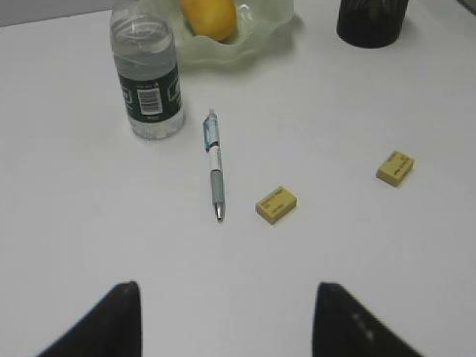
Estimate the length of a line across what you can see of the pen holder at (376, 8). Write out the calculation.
Real span ~ 7.7 cm
Edges: (341, 2), (405, 13)
Span in the image = sqrt((405 - 341)**2 + (13 - 2)**2) = 65 px
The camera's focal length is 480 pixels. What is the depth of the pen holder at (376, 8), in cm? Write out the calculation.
Depth = focal length * real span / span in the image = 480 * 7.7 / 65 = 56.9 cm
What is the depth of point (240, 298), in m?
0.379
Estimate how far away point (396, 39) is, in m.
0.599
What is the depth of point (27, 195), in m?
0.461
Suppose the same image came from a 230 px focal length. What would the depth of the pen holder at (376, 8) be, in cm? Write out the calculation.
Depth = focal length * real span / span in the image = 230 * 7.7 / 65 = 27.2 cm
